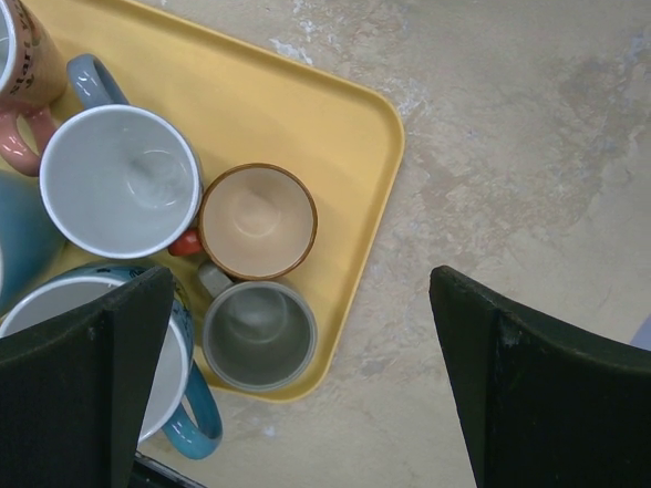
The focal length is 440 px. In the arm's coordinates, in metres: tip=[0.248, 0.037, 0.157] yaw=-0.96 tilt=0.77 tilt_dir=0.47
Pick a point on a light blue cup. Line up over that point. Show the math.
Light blue cup: at (2, 239)
Where the gripper would land: (273, 225)
Offset right in the image ≈ -0.119 m
Offset up in the image ≈ 0.009 m, ignoring height (the point only appears below the landing spot because of the viewpoint)
Image right, in the arm's axes = (cos(yaw), sin(yaw)) = (cos(-0.96), sin(-0.96)) = (0.574, -0.819)
Image up, in the arm's axes = (-sin(yaw), cos(yaw)) = (0.819, 0.574)
Move = offset right * image right + offset up * image up = -0.119 * (0.574, -0.819) + 0.009 * (0.819, 0.574) = (-0.061, 0.103) m
Goal = tip + move = (0.248, 0.037) + (-0.061, 0.103) = (0.187, 0.140) m
Length of the move = sqrt((-0.061)^2 + 0.103^2) = 0.120 m
Lined up before moving (within 0.02 m)? 0.120 >= 0.02, so no
